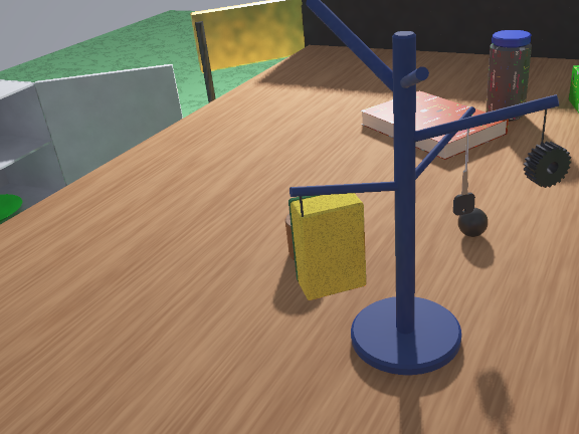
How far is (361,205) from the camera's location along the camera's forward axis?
551 millimetres

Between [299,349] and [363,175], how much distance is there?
40.9 cm

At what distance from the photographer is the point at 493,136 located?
105.4 cm

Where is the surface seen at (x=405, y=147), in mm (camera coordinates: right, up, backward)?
(99, 60, -528)

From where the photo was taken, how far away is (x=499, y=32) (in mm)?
1085

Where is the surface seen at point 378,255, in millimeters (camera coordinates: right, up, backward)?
(113, -49, -784)

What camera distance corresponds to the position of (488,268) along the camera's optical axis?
0.736 metres

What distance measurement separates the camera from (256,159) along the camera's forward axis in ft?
3.539

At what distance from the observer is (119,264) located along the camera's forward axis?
0.827m

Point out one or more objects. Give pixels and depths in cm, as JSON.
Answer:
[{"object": "gear", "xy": [547, 164], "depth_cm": 48.8}, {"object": "jar", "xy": [508, 69], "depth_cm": 106.7}, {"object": "key", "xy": [463, 198], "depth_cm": 68.4}]

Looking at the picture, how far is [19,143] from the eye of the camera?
1750 millimetres

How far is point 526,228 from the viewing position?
31.64 inches
